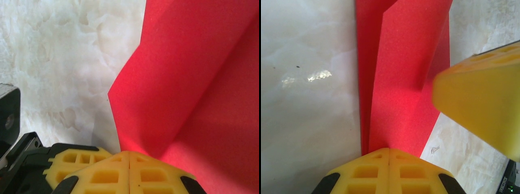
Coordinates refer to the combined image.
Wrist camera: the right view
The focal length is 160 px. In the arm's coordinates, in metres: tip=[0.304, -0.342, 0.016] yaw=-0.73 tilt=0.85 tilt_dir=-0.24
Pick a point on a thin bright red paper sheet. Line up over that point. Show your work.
Thin bright red paper sheet: at (402, 60)
Spot straight below the gripper: (384, 154)
Offset right in the image ≈ 0.008 m
Offset up in the image ≈ 0.056 m
Image right, in the arm's axes = (cos(yaw), sin(yaw)) = (cos(-0.73), sin(-0.73)) = (0.745, -0.667)
Image up, in the arm's axes = (-sin(yaw), cos(yaw)) = (0.667, 0.745)
Move = offset right × image right + offset up × image up = 0.008 × (0.745, -0.667) + 0.056 × (0.667, 0.745) = (0.043, 0.036) m
Goal = tip + move = (0.304, -0.342) + (0.043, 0.036) = (0.347, -0.306) m
Distance to move = √(0.043² + 0.036²) = 0.056 m
Already lined up (within 0.02 m)? 0.056 ≥ 0.02, so no
